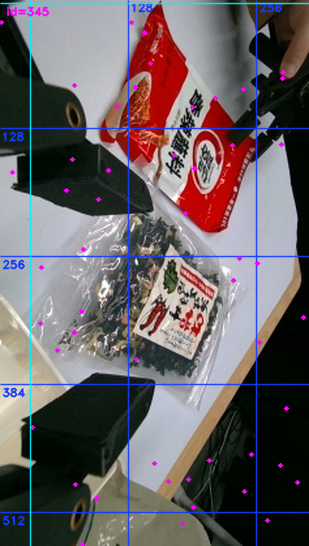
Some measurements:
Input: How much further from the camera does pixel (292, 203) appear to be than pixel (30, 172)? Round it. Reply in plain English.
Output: Something like 50 cm.
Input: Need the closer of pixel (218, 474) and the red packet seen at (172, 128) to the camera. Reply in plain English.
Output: The red packet seen at (172, 128) is in front.
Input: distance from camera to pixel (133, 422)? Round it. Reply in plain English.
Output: Around 8 cm.
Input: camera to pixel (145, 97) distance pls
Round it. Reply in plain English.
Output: Roughly 26 cm.
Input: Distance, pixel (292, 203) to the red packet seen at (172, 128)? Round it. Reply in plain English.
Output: Roughly 37 cm in a straight line.
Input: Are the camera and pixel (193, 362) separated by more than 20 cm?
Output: Yes
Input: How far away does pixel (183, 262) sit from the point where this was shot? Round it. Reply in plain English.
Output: Somewhere near 33 cm.
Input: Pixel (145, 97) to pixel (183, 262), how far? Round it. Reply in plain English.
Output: Roughly 17 cm in a straight line.
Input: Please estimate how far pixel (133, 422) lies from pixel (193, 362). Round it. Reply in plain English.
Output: They're about 30 cm apart.
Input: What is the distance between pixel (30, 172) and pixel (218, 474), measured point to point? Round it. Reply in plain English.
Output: Looks like 215 cm.
